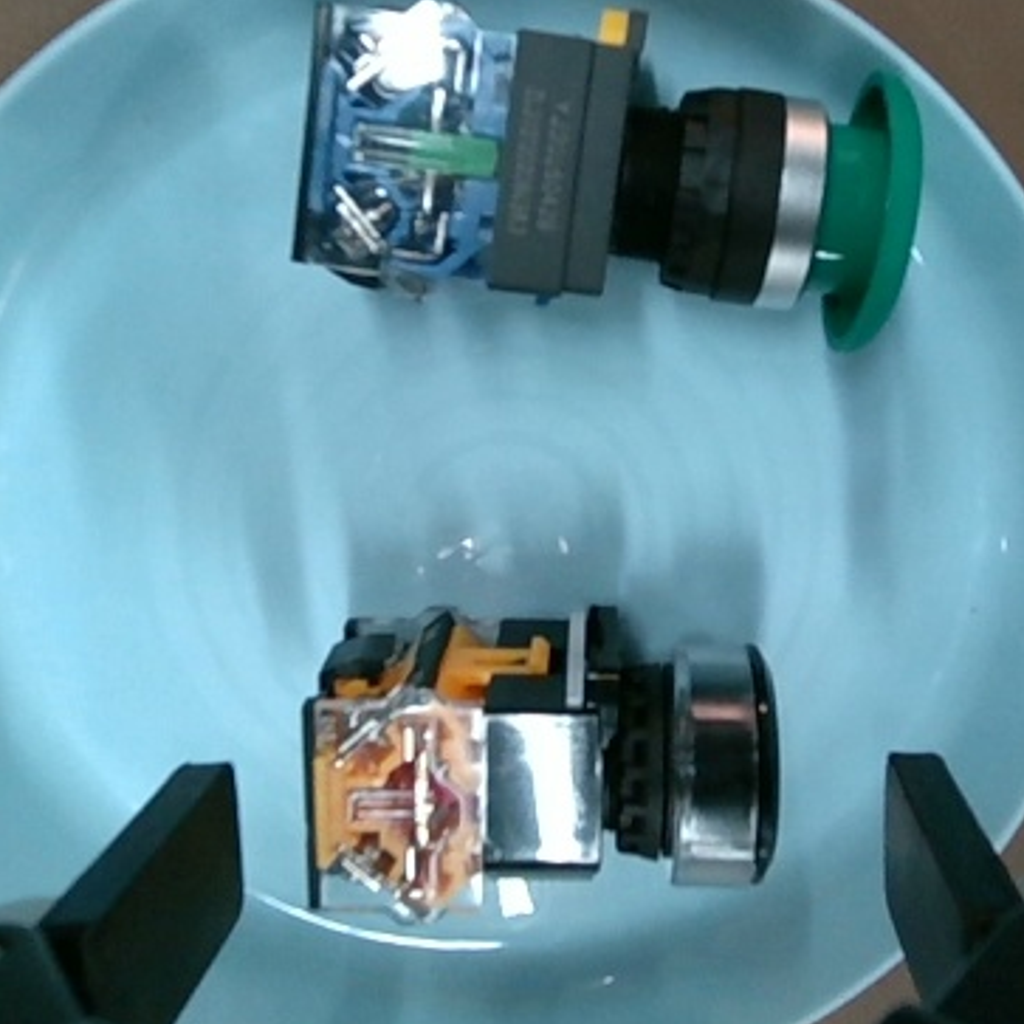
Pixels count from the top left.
### Determine the length of the green cap.
0.04m.

### Where along the depth axis is the green cap, counting from the camera?
0.14m.

### Camera distance of the orange switch?
0.15m.

### What's the z-distance of the light blue plate from the camera?
0.16m.

